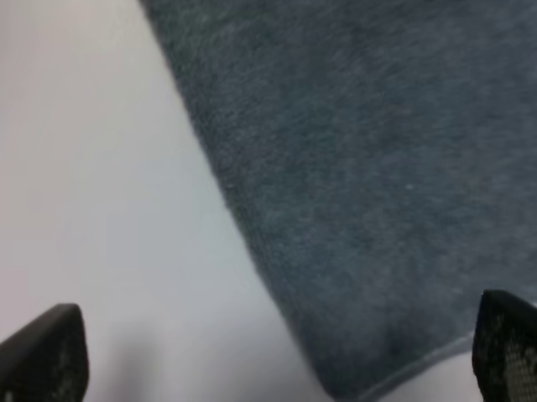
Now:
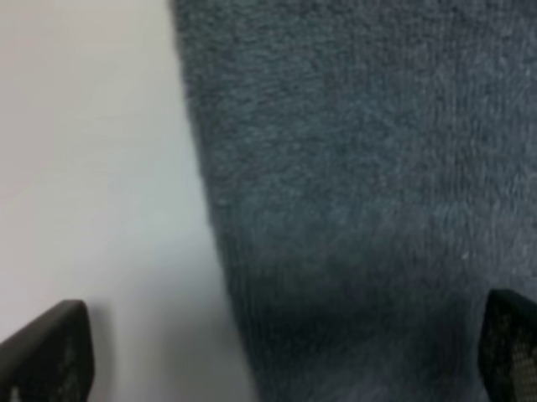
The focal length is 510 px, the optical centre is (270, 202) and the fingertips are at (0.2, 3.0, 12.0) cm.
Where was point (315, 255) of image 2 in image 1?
[305, 210]
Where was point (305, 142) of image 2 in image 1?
[278, 132]
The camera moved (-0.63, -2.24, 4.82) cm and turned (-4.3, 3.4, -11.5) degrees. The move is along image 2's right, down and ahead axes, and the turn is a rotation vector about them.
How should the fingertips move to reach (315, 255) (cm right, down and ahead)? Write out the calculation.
Same point in image 1: (305, 210)
Lens distortion: small
Corrected for the turn = (305, 210) rotated by (4.3, -3.4, 11.5) degrees = (276, 176)
Parallax in y = 176 - 255 = -79 px
Pixels from centre = 176 - 202 = -26 px
Depth = (focal length × move down - pixels from centre × move ahead) / parallax = (510 × (-2.24) - (-26) × 4.82) / (-79) = (-1142.4 - (-125.32)) / (-79) = -1017.08 / (-79) = 12.9 cm
Right of the camera = (x - centre x) × depth / focal length = (315 - 270) × 12.9 / 510 = 1.1 cm
Down from the camera = (y - centre y) × depth / focal length = (255 - 202) × 12.9 / 510 = 1.3 cm
From the fingertips = (right, down, depth) - fingertips = (1.1, 1.3, 12.9) - (0.2, 3.0, 12.0) = (0.9, -1.7, 0.9) cm
Between the fingers? maybe
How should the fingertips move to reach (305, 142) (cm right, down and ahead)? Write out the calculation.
Same point in image 1: (278, 132)
Lens distortion: small
Corrected for the turn = (278, 132) rotated by (4.3, -3.4, 11.5) degrees = (266, 93)
Parallax in y = 93 - 142 = -49 px
Pixels from centre = 93 - 202 = -109 px
Depth = (focal length × move down - pixels from centre × move ahead) / parallax = (510 × (-2.24) - (-109) × 4.82) / (-49) = (-1142.4 - (-525.38)) / (-49) = -617.02 / (-49) = 12.6 cm
Right of the camera = (x - centre x) × depth / focal length = (305 - 270) × 12.6 / 510 = 0.9 cm
Down from the camera = (y - centre y) × depth / focal length = (142 - 202) × 12.6 / 510 = -1.5 cm
From the fingertips = (right, down, depth) - fingertips = (0.9, -1.5, 12.6) - (0.2, 3.0, 12.0) = (0.7, -4.5, 0.6) cm
Between the fingers? no
